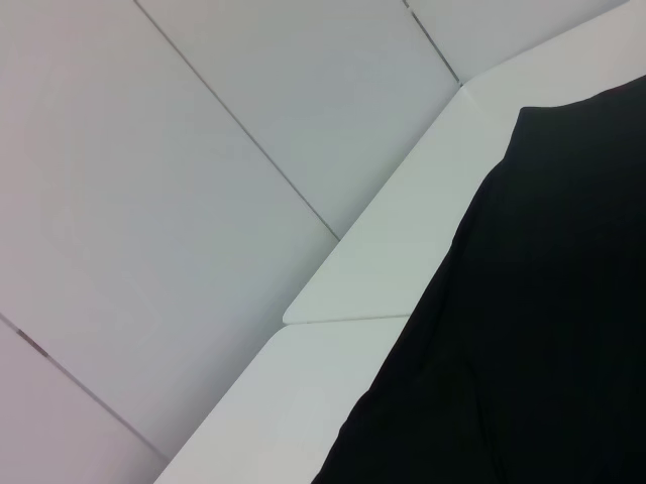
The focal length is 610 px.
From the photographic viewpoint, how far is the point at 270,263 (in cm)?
87.2

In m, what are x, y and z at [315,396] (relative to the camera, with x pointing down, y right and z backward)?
(0.151, -0.013, -0.605)

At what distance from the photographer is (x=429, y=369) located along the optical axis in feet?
1.620

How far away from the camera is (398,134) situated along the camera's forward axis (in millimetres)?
1015

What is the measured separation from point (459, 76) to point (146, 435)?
0.774m

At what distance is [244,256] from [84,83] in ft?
0.972

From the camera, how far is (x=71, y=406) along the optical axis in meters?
0.729

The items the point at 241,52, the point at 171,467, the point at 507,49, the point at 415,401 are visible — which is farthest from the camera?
the point at 507,49

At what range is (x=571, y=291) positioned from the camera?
461 mm

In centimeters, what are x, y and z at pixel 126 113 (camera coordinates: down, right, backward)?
(-16.4, -25.2, -76.8)

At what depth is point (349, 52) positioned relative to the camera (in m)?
0.964

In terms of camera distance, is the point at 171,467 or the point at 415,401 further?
the point at 171,467

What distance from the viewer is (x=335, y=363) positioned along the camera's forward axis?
0.630 m

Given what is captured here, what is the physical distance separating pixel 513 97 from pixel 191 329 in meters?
0.555

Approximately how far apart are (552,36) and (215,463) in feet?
2.576

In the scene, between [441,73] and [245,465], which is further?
[441,73]

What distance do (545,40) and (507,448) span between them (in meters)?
0.766

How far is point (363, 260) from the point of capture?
0.786 m

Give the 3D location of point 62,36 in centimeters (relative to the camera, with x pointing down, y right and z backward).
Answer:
(-24.5, -31.5, -72.9)

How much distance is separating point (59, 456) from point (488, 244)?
543mm

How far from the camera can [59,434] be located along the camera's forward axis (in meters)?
0.720

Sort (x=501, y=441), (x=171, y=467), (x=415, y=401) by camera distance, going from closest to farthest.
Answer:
(x=501, y=441)
(x=415, y=401)
(x=171, y=467)

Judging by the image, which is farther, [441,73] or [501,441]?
[441,73]
